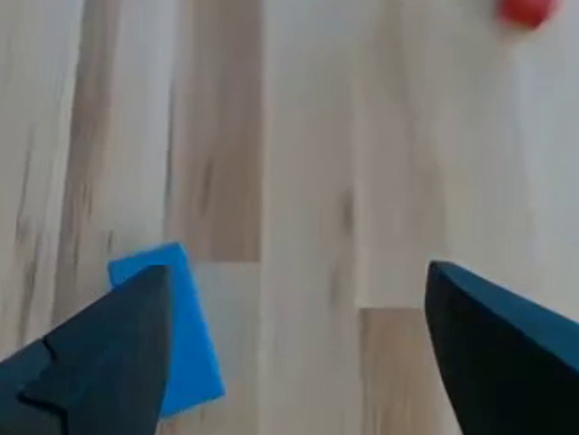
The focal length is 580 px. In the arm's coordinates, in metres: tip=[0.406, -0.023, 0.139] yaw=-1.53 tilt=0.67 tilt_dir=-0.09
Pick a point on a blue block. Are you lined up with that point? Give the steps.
Blue block: at (193, 389)
Going straight down, the gripper lands at: (238, 333)
Error right in the picture ~ -0.019 m
Error up in the picture ~ -0.022 m
Picture right, in the arm's axes = (cos(yaw), sin(yaw)) = (cos(-1.53), sin(-1.53)) = (0.041, -0.999)
Picture up, in the arm's axes = (-sin(yaw), cos(yaw)) = (0.999, 0.041)
Move = error right * picture right + error up * picture up = -0.019 * (0.041, -0.999) + (-0.022) * (0.999, 0.041) = (-0.023, 0.018) m
Goal = tip + move = (0.406, -0.023) + (-0.023, 0.018) = (0.383, -0.005) m
Length of the move = sqrt((-0.023)**2 + 0.018**2) = 0.029 m
Lined up (within 0.02 m)? 0.029 >= 0.02, so no
